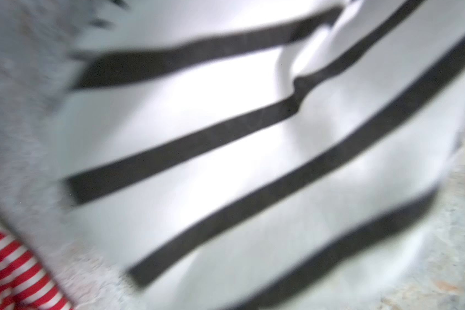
Q: What 3D move, in the hand's own frame, puts the fingertips on the striped cloth near (15,294)?
A: left 13.4 cm, down 3.4 cm, forward 0.9 cm
